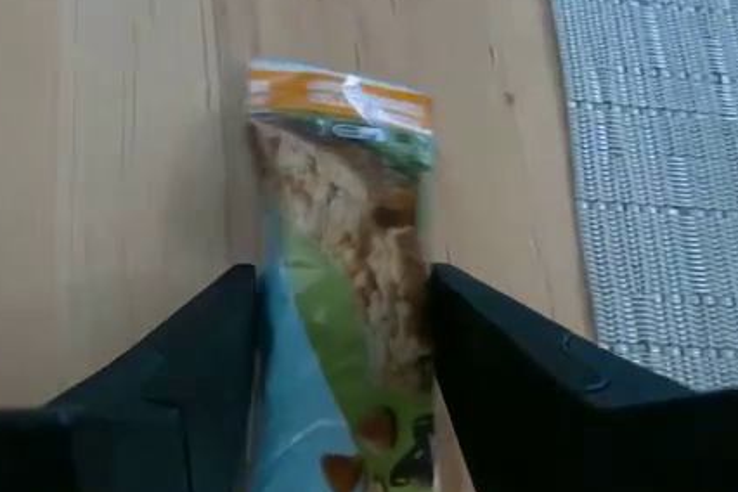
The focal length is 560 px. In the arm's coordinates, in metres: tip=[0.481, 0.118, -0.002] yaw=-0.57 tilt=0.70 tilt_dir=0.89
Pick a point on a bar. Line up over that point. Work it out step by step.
Bar: pixel (342, 224)
Where the gripper would land: (343, 286)
Offset right in the image ≈ -0.004 m
Offset up in the image ≈ 0.007 m
Image right, in the arm's axes = (cos(yaw), sin(yaw)) = (cos(-0.57), sin(-0.57)) = (0.842, -0.540)
Image up, in the arm's axes = (-sin(yaw), cos(yaw)) = (0.540, 0.842)
Move = offset right × image right + offset up × image up = -0.004 × (0.842, -0.540) + 0.007 × (0.540, 0.842) = (0.000, 0.008) m
New position = tip + move = (0.481, 0.118) + (0.000, 0.008) = (0.481, 0.126) m
Length of the move = √(0.000² + 0.008²) = 0.008 m
Lined up before the move (within 0.02 m)? 0.008 < 0.02, so yes
